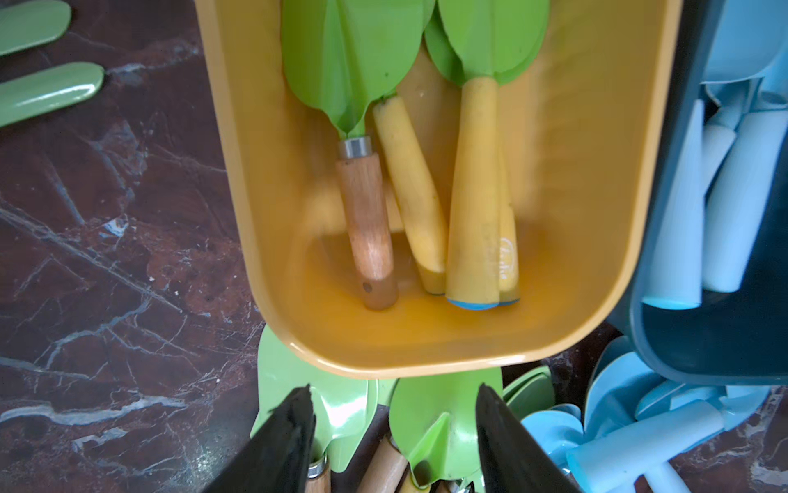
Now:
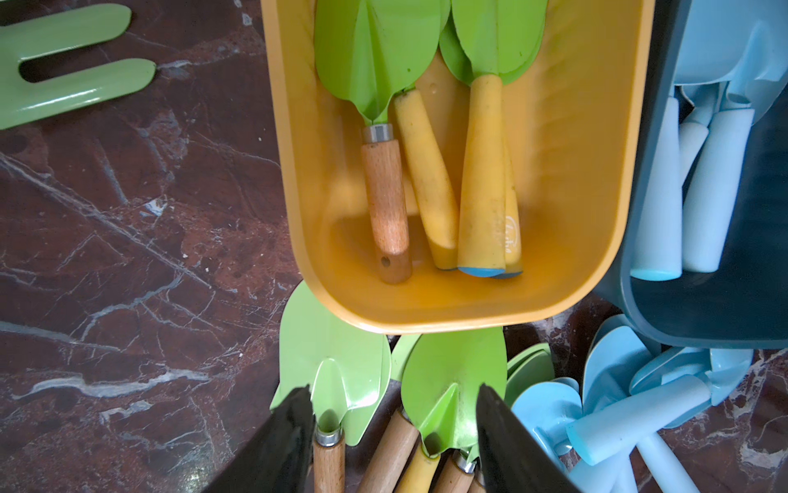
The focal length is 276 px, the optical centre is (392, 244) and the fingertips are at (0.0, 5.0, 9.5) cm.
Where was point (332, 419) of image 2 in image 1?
[316, 449]
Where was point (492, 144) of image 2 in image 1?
[485, 160]
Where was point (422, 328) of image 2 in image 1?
[404, 372]
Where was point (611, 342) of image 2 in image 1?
[617, 366]
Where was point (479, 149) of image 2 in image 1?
[470, 166]
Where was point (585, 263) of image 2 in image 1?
[592, 294]
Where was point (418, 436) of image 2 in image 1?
[407, 465]
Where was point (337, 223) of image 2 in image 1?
[315, 242]
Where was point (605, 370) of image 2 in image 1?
[610, 393]
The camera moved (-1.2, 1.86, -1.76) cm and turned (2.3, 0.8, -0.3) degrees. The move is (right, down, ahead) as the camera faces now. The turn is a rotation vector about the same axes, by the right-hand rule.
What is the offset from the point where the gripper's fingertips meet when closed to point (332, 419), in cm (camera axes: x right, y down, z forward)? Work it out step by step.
Match in image 1: (316, 449)
Lens distortion: small
Corrected for the turn = (316, 449) rotated by (-2.3, -0.8, 0.3) degrees = (308, 467)
Parallax in y = 467 - 419 = 48 px
Pixels from centre = 467 - 244 = 223 px
Depth = (focal length * move down - pixels from centre * move ahead) / parallax = (276 * 1.86 - 223 * (-1.76)) / 48 = (513.36 - (-392.48)) / 48 = 905.84 / 48 = 18.9 cm
Right of the camera: about -4.1 cm
Down from the camera: about 11.2 cm
Offset = (right, down, depth) - fingertips = (-4.1, 11.2, 18.9) - (0.0, 5.0, 9.5) = (-4.1, 6.2, 9.4) cm
Is that point where the fingertips would close? no
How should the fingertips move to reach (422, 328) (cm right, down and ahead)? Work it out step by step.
Match in image 1: (404, 372)
Lens distortion: small
Corrected for the turn = (404, 372) rotated by (-2.3, -0.8, 0.3) degrees = (400, 386)
Parallax in y = 386 - 328 = 58 px
Pixels from centre = 386 - 244 = 142 px
Depth = (focal length * move down - pixels from centre * move ahead) / parallax = (276 * 1.86 - 142 * (-1.76)) / 58 = (513.36 - (-249.92)) / 58 = 763.28 / 58 = 13.2 cm
Right of the camera: about 1.4 cm
Down from the camera: about 3.8 cm
Offset = (right, down, depth) - fingertips = (1.4, 3.8, 13.2) - (0.0, 5.0, 9.5) = (1.4, -1.2, 3.7) cm
Is that point where the fingertips would close? no
